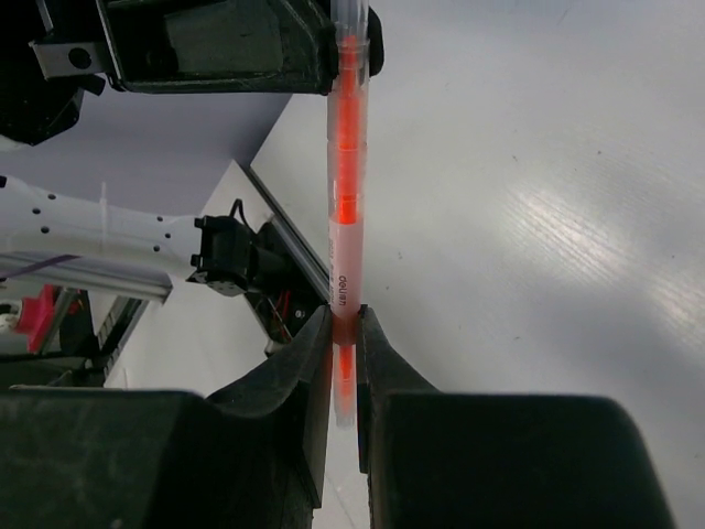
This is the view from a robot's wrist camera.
1. Compute the depth of the pen located at (x=345, y=187) in camera coordinates. Use meters.
0.115
2. the point at (x=476, y=267) vs the point at (x=284, y=95), which is further away
point at (x=284, y=95)
3. does the point at (x=382, y=141) exceed 0.3 meters in distance from the camera
Reply YES or NO.
YES.
4. What's the camera's distance to the point at (x=678, y=137) in meters?
0.341
5. Which is the closer of the two, the point at (x=145, y=96) or the point at (x=387, y=333)?
point at (x=387, y=333)
6. Let me check the distance from the pen located at (x=345, y=187) to the point at (x=145, y=96). Use meters.
0.669
